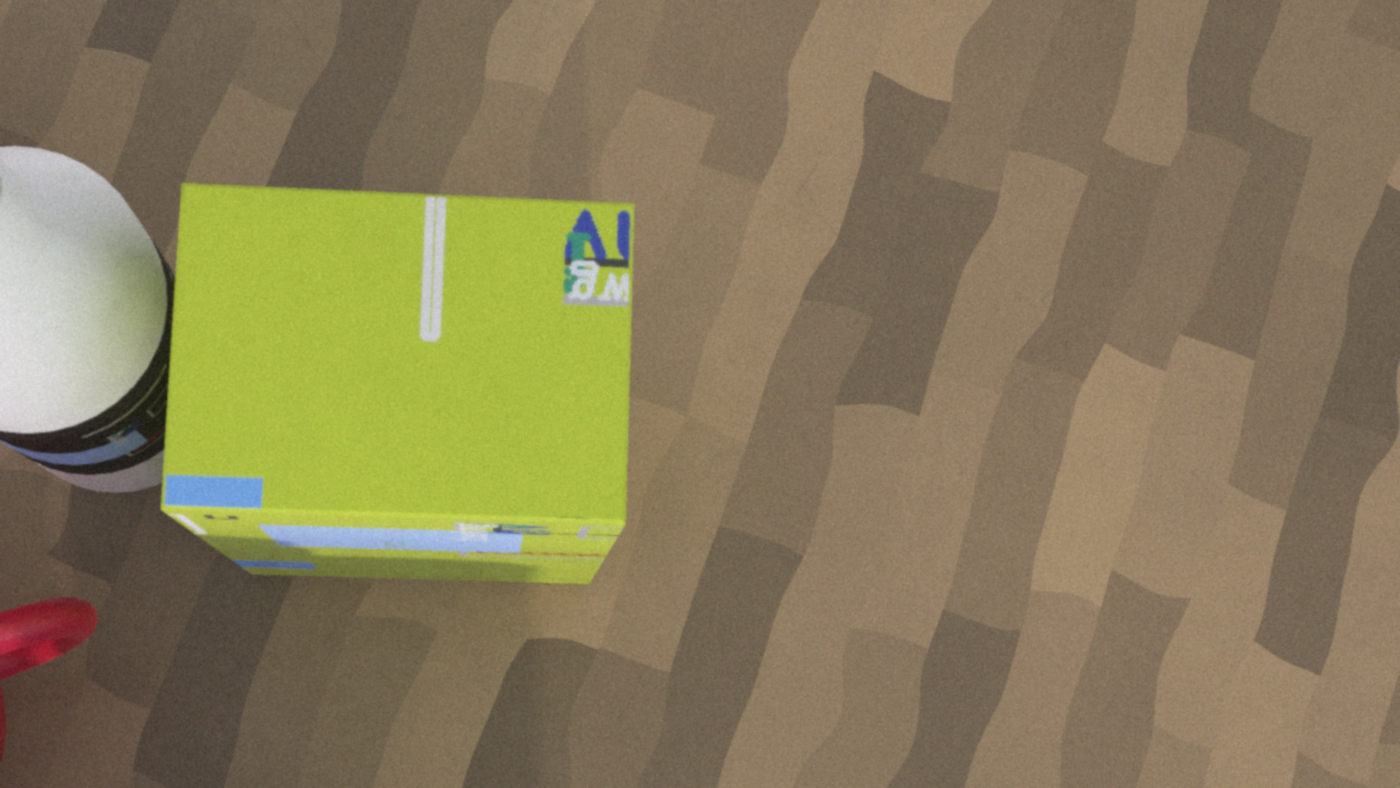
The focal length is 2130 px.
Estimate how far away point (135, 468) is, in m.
0.557
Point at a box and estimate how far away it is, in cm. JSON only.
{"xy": [400, 382], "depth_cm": 43.6}
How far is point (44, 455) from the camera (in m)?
0.516
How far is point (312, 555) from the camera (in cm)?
52.6
